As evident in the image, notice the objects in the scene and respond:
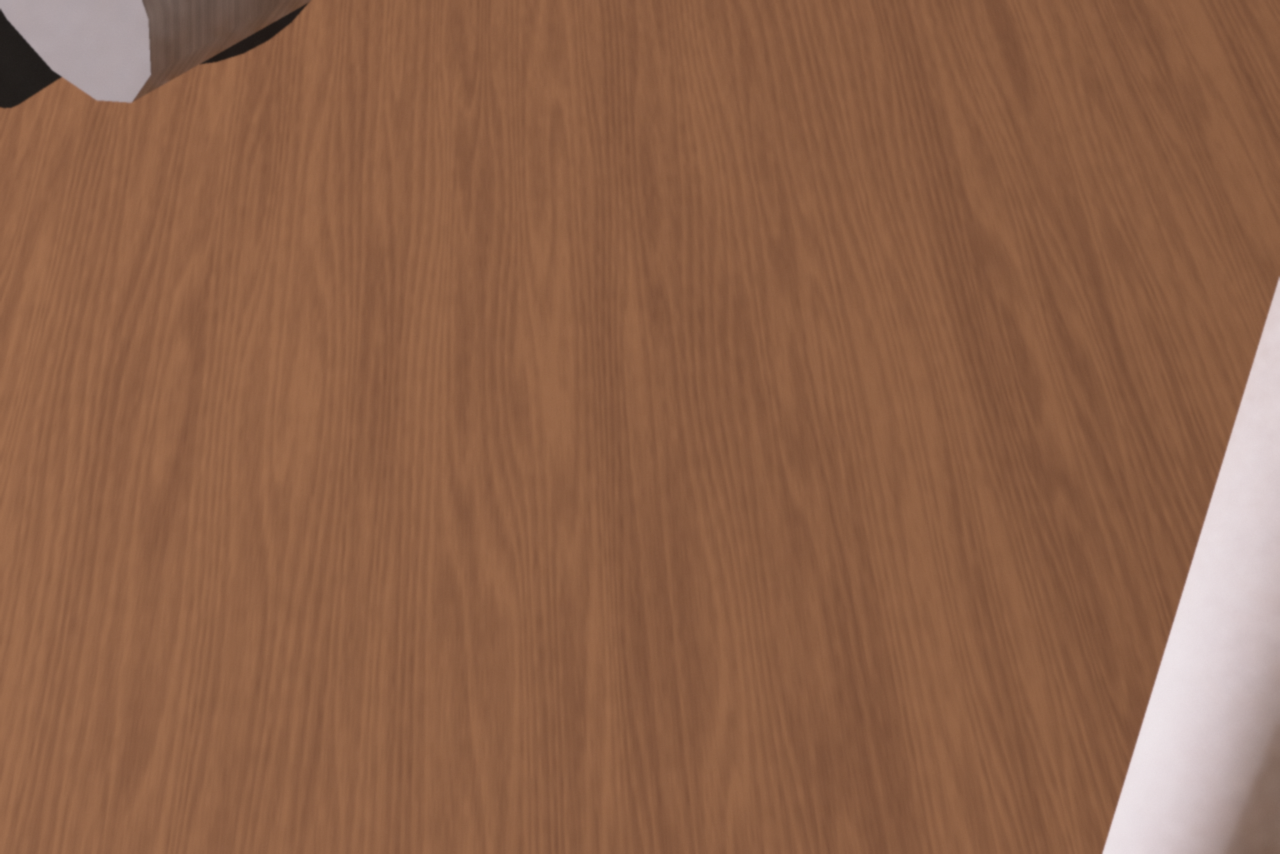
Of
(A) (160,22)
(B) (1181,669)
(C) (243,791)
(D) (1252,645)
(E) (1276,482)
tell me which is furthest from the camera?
(C) (243,791)

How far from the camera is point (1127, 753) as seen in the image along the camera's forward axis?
69.6cm

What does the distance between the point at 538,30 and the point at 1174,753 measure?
688 mm

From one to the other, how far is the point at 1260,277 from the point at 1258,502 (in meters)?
0.563

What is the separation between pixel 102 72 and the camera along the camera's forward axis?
29.3cm

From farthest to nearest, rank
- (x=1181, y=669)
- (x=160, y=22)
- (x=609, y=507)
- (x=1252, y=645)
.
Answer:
(x=609, y=507), (x=1181, y=669), (x=1252, y=645), (x=160, y=22)

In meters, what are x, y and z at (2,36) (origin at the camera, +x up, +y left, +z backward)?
(0.092, 0.150, -0.421)

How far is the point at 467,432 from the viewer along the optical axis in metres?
0.803

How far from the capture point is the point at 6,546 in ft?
2.475

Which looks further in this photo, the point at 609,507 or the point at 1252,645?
the point at 609,507

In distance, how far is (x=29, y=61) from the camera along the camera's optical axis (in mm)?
424

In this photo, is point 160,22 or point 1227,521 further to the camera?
point 1227,521

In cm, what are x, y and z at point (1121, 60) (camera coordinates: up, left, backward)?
(20.6, -27.0, -100.2)

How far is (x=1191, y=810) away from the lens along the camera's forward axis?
42.7 cm

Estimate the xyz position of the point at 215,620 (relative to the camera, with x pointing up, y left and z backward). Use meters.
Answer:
(-0.079, 0.174, -0.731)

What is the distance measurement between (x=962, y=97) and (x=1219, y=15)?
178 millimetres

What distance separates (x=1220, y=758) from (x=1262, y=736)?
0.045 ft

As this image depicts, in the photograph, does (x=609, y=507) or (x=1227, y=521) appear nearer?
(x=1227, y=521)

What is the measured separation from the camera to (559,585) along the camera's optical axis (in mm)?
746

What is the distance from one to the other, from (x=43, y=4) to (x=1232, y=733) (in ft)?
0.953

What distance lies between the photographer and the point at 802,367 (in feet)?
2.738

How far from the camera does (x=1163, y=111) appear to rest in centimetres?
97.1

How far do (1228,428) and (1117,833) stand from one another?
391mm
